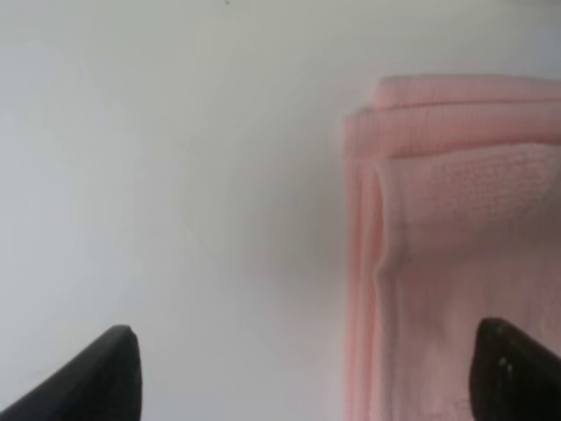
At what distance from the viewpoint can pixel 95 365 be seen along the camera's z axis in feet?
0.326

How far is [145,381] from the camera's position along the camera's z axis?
0.564 feet

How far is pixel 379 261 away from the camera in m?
0.163

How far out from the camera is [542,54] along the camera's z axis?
15.3 cm

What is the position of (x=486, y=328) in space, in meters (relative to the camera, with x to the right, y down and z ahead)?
(0.043, 0.024, 0.114)

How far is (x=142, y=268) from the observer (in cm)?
16.3

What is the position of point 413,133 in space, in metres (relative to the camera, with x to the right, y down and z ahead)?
(0.037, -0.023, 0.155)

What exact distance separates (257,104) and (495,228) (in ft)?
0.264

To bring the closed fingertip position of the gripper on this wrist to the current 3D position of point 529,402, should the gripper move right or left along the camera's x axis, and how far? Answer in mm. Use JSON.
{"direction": "right", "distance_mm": 41}

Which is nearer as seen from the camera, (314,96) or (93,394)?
(93,394)

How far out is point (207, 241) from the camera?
6.36 inches

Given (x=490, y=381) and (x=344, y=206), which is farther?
(x=344, y=206)

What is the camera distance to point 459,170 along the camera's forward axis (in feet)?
0.513

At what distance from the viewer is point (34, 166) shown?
154 mm

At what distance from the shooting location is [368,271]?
0.541 feet

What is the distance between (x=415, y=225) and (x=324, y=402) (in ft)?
0.217

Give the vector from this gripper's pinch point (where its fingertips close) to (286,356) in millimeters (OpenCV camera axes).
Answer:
(-3, 16, 48)

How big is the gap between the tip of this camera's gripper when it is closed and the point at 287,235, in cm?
4.5

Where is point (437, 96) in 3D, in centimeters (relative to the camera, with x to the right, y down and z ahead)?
(4.4, -3.4, 15.4)

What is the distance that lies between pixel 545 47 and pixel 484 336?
88 millimetres

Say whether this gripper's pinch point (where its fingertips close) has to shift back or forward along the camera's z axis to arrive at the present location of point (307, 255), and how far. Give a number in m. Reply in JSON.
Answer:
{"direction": "forward", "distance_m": 0.040}

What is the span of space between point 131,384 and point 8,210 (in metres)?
0.074

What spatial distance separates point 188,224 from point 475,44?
0.321 feet

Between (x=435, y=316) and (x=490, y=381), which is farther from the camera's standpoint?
(x=435, y=316)
